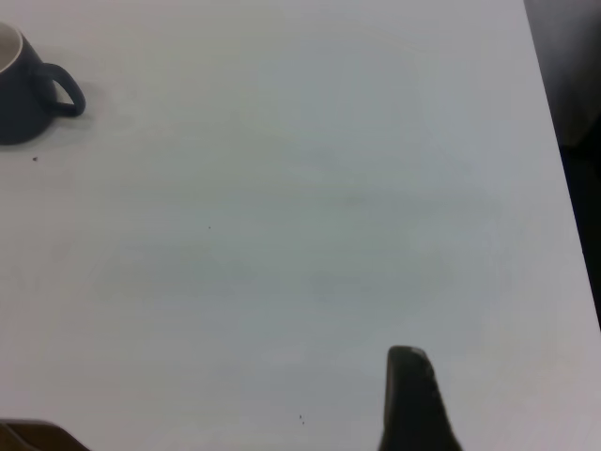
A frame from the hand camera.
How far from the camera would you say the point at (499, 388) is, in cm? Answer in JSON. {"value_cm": 46.3}
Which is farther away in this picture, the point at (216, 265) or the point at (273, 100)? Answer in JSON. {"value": "point at (273, 100)"}
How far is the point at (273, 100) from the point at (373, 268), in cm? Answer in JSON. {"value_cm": 21.7}
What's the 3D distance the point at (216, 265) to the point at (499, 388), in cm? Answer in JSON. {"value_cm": 25.8}
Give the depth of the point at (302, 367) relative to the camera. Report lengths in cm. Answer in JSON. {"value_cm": 46.8}
